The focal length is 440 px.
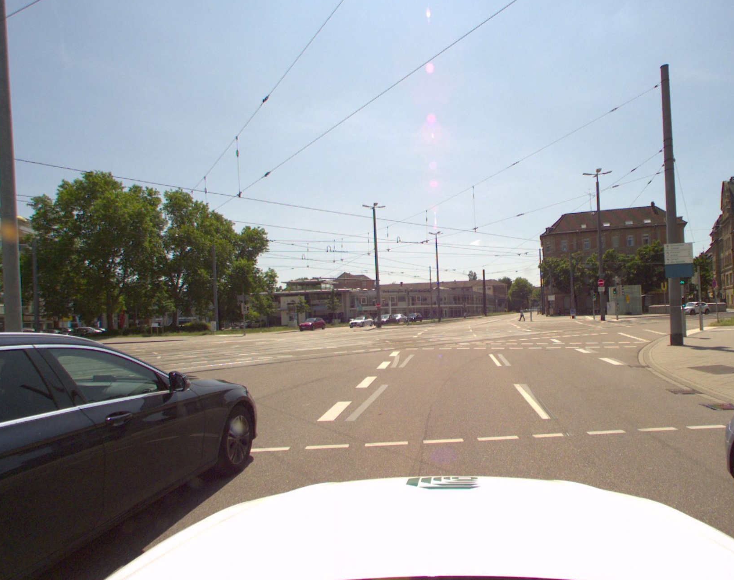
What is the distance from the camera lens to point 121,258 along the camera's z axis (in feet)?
205

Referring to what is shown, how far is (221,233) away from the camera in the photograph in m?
75.7

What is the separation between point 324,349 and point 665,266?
14.0 meters

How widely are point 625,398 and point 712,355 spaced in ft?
21.8

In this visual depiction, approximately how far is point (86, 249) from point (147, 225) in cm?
706

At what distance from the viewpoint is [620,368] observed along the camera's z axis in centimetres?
1011

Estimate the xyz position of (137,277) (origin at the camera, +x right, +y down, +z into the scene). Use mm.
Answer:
(-29161, -1419, 62902)

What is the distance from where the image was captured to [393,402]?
25.0 ft

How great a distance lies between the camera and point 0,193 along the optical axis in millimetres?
9474

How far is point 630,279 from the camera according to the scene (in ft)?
218

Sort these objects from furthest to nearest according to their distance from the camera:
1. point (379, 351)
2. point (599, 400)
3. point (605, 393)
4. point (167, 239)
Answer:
point (167, 239) > point (379, 351) > point (605, 393) > point (599, 400)

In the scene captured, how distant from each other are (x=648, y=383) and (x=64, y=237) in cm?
6371

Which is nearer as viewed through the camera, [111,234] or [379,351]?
[379,351]

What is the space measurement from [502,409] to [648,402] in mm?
2514

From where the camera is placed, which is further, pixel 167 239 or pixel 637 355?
pixel 167 239

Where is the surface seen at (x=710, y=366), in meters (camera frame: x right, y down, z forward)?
(8.35, 1.82, 9.34)

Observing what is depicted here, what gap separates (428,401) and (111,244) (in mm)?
54631

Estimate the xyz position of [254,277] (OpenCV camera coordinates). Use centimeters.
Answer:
(-1691, -171, 7295)

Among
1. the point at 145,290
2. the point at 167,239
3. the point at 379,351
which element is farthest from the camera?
the point at 145,290

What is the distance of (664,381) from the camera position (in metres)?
8.33

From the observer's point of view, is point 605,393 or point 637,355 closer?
point 605,393

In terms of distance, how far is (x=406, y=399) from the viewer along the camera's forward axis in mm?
7727

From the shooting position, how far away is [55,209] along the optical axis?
61278mm
